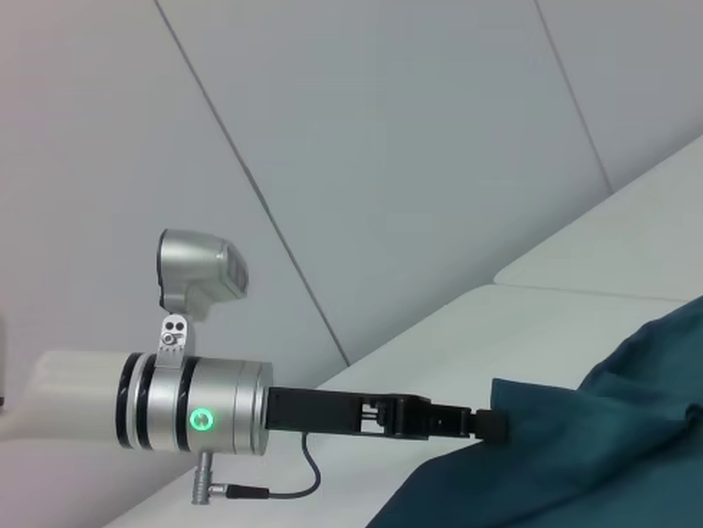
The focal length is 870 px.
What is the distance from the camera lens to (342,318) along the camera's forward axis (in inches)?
37.25

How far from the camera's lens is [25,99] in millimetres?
811

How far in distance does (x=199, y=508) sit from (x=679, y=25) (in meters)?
0.793

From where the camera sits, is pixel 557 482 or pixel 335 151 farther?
pixel 335 151

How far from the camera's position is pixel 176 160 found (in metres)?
0.867

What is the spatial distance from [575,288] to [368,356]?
23.2cm

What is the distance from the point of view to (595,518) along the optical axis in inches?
18.26

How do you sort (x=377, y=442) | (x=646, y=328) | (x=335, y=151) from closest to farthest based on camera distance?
(x=646, y=328), (x=377, y=442), (x=335, y=151)

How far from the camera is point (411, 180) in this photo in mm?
960

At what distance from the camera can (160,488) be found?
0.871 metres

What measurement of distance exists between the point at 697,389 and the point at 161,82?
1.863 feet

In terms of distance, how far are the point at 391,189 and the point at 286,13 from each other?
8.28 inches

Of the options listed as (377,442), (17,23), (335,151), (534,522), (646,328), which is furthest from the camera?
(335,151)

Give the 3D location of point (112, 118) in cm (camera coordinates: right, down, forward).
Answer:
(-22.4, -13.6, 84.1)

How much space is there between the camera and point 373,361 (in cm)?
89.0

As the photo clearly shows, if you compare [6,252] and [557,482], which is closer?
[557,482]

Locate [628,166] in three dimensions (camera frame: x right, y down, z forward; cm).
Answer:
(34.0, -12.0, 106.0)

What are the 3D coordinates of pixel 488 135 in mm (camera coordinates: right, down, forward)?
(155, -146, 988)

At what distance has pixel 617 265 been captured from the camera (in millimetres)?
802

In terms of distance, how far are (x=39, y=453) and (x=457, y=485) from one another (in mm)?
489

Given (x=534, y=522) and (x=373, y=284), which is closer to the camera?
(x=534, y=522)

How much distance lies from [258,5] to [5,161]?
28.4 centimetres

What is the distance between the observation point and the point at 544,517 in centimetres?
48.6
